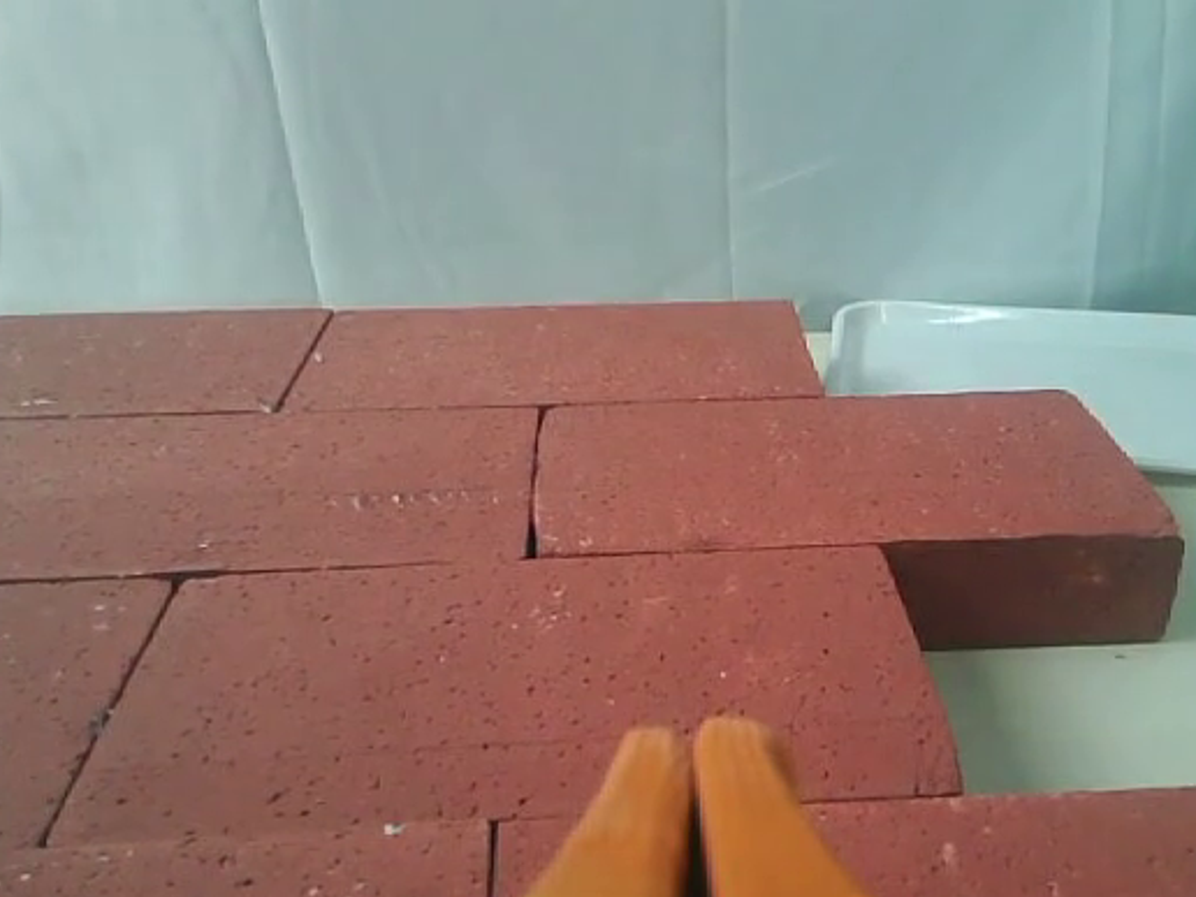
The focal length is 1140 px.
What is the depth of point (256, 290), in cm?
69.3
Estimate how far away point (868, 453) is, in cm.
45.9
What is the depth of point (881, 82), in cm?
65.7
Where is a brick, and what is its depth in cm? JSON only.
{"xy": [1023, 534], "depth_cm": 40.9}
